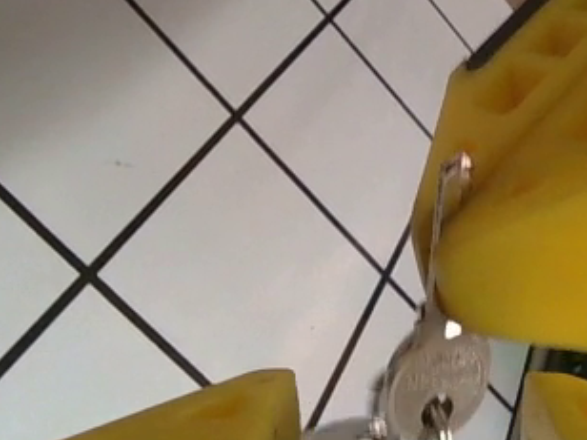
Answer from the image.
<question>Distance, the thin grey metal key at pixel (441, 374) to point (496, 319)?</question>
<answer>Roughly 1.3 centimetres</answer>
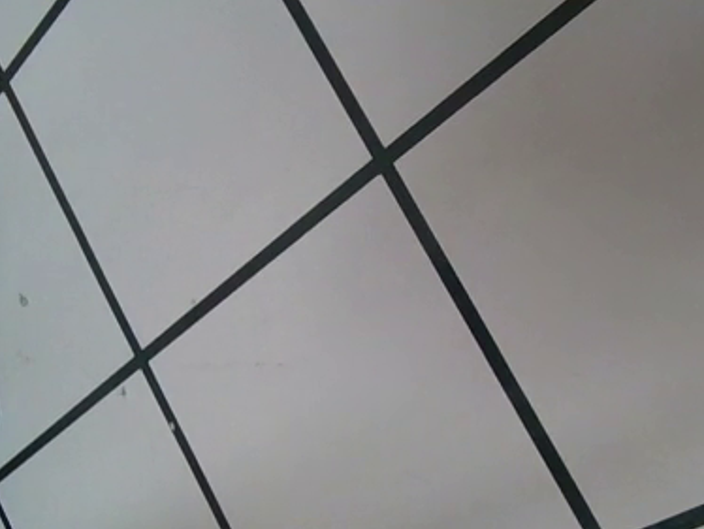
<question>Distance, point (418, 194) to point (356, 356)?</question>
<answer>Roughly 4.2 centimetres</answer>
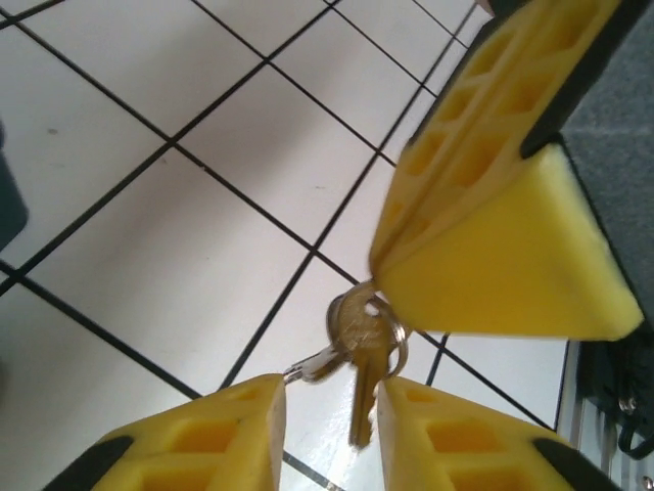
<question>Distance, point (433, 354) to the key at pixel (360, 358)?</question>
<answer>Roughly 16.3 centimetres</answer>
